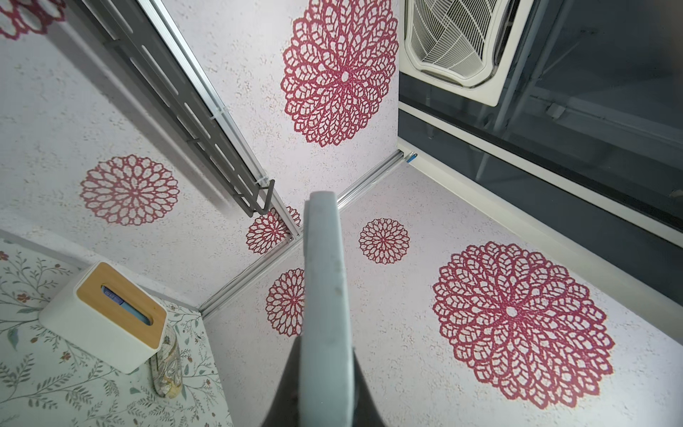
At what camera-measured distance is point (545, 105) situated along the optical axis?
1.837 metres

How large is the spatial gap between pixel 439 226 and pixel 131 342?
33.61 inches

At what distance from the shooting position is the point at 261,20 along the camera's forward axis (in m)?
0.469

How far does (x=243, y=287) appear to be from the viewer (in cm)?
88.1

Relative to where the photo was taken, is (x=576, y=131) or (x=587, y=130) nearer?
(x=587, y=130)

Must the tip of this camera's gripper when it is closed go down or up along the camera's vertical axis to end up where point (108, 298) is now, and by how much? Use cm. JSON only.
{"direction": "down", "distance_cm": 9.6}

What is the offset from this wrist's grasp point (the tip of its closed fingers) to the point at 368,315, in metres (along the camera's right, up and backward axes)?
(0.144, -0.244, -0.634)

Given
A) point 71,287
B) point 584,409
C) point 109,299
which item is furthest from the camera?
point 584,409

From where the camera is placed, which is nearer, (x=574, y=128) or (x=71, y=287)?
(x=71, y=287)

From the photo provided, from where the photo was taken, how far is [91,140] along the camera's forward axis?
1.430 feet

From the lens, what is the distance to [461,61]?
1708 mm

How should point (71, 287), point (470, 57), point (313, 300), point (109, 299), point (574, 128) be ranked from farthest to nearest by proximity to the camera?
point (574, 128)
point (470, 57)
point (109, 299)
point (71, 287)
point (313, 300)

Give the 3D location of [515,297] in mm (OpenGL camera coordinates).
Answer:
(531, -219, -652)

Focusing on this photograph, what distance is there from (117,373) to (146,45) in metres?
0.523

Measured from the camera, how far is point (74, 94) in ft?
1.281

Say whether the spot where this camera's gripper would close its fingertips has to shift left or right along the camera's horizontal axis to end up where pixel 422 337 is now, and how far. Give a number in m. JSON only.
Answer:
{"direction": "right", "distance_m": 0.282}

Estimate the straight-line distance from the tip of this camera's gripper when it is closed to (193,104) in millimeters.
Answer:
487

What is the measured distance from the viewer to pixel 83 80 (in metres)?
0.389

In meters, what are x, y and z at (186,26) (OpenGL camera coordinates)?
(-0.233, 0.301, -0.415)

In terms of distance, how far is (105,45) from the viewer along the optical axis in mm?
303

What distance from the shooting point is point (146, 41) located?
1.191 feet

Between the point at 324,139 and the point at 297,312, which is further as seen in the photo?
the point at 297,312

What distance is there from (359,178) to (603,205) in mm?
1697

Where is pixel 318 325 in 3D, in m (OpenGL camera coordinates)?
(-0.001, -0.029, -0.066)

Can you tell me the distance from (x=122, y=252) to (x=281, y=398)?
709mm

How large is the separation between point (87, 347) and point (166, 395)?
6.55 inches

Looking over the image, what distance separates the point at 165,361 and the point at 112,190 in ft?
1.151
